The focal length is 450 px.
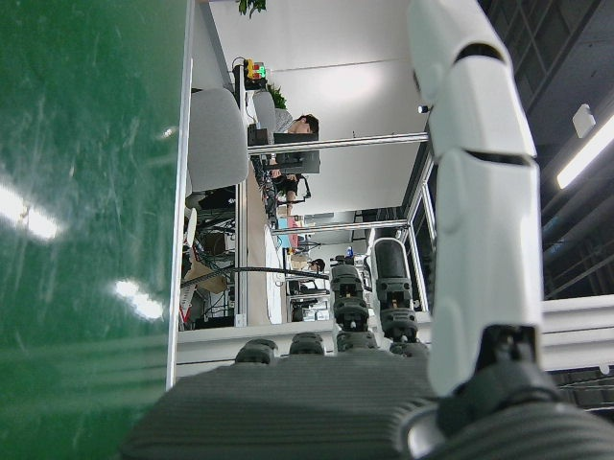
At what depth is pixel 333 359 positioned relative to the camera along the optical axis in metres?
0.093

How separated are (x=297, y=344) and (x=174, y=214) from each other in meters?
0.199

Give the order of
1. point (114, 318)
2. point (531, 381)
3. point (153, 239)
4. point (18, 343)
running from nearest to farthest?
point (531, 381)
point (18, 343)
point (114, 318)
point (153, 239)

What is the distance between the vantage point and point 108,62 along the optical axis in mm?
283

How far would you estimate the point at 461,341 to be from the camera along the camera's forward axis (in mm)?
68

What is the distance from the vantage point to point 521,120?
75mm

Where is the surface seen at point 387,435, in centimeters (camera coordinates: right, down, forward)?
(1.2, 3.2, 7.0)

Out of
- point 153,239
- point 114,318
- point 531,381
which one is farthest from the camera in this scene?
point 153,239

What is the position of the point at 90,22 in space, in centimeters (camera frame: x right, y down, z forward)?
(-13.1, -12.7, 26.7)

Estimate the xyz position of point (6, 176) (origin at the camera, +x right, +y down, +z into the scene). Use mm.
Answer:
(-122, -23, 179)

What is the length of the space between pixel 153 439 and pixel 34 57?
208 millimetres

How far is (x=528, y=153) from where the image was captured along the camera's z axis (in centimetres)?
7.2

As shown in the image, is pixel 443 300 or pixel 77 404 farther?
pixel 77 404

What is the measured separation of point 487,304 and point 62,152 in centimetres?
21.7

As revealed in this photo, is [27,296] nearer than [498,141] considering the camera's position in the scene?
No

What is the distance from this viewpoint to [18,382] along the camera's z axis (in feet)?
0.580

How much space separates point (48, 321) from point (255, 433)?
0.164 meters

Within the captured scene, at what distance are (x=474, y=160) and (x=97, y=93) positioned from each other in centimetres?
25.0

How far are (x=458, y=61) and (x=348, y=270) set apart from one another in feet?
0.515

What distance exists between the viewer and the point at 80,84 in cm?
24.3

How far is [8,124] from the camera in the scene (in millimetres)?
184

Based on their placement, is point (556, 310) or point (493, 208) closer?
point (493, 208)

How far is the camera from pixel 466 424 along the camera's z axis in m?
0.066
